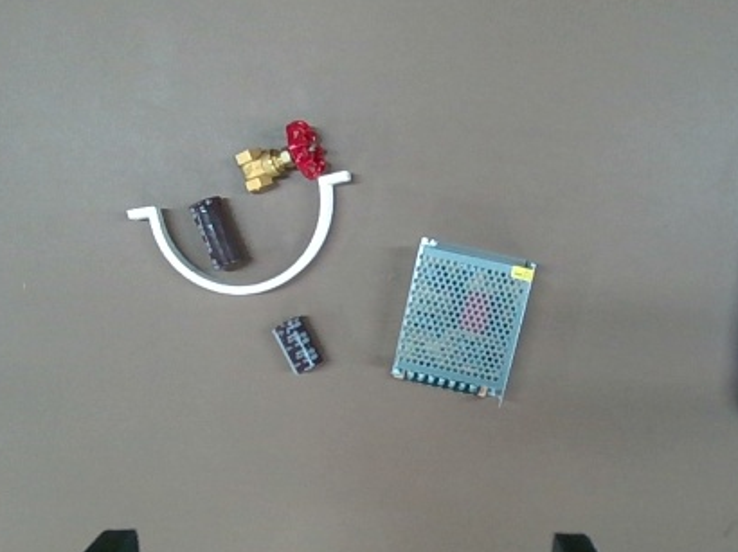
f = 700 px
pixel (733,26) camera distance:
23.8 inches
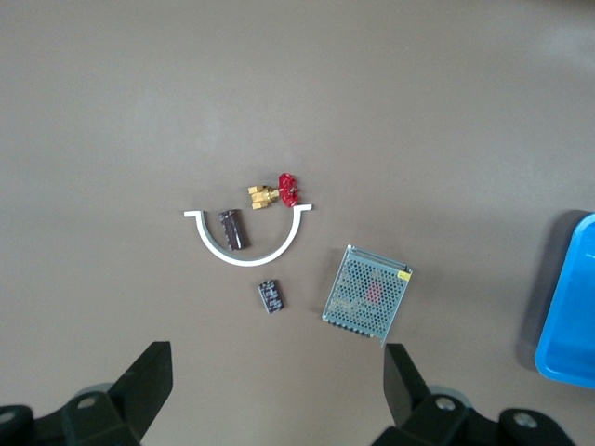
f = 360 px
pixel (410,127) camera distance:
21.3 inches
